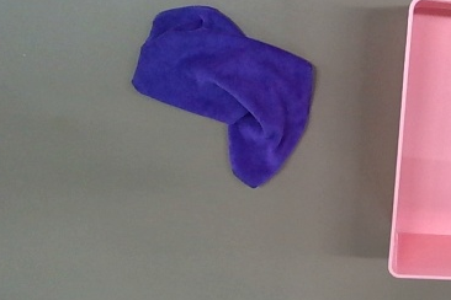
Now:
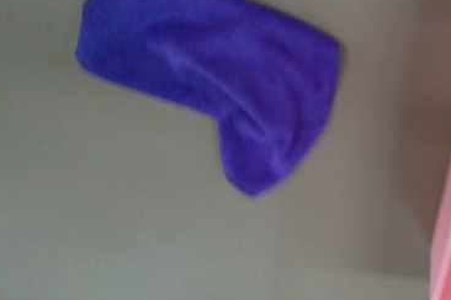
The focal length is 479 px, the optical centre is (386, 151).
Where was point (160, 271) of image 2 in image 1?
[177, 266]
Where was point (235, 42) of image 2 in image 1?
[242, 65]
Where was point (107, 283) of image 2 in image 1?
[132, 282]
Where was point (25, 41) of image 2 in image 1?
[97, 77]
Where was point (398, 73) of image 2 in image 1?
[354, 84]
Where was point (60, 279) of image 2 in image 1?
[94, 281]
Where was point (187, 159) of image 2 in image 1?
[204, 161]
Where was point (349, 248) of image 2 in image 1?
[328, 232]
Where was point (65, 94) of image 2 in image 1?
[119, 115]
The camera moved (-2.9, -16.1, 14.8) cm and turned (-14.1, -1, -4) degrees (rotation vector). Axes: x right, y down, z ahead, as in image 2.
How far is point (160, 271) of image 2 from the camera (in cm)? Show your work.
Match in image 1: (177, 266)
Lens distortion: small
Without the rotation = (177, 266) rotated by (14.1, 1, 4) degrees = (189, 132)
Shift in y = 132 - 271 = -139 px
Pixels from centre = 132 - 151 = -19 px
Depth = (focal length · move down - pixels from centre · move ahead) / shift = (479 · (-16.1) - (-19) · 14.8) / (-139) = (-7711.9 - (-281.2)) / (-139) = -7430.7 / (-139) = 53.5 cm
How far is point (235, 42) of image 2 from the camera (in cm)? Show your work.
Match in image 1: (242, 65)
Lens distortion: small
Without the rotation = (242, 65) rotated by (14.1, 1, 4) degrees = (251, -75)
Shift in y = -75 - 42 = -117 px
Pixels from centre = -75 - 151 = -226 px
Depth = (focal length · move down - pixels from centre · move ahead) / shift = (479 · (-16.1) - (-226) · 14.8) / (-117) = (-7711.9 - (-3344.8)) / (-117) = -4367.1 / (-117) = 37.3 cm
